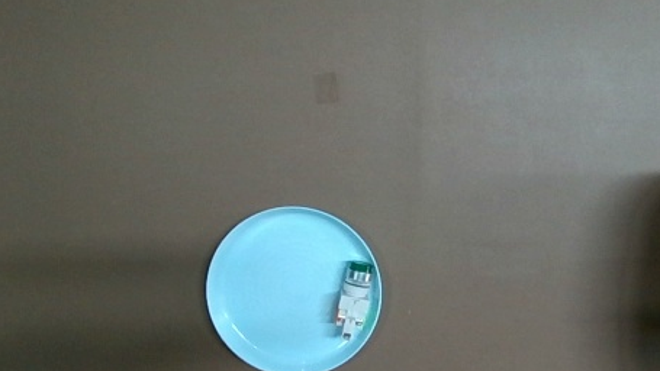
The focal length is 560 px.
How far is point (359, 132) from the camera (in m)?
0.582
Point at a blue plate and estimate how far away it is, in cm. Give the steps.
Position in the image: (276, 270)
Endpoints: (206, 292), (380, 292)
Apparent size = 380 - 206 = 174 px
Physical size ~ 18.5 cm
Distance = focal length * physical size / apparent size = 560 * 18.5 / 174 = 59.5 cm
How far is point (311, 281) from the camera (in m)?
0.605
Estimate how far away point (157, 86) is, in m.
0.570
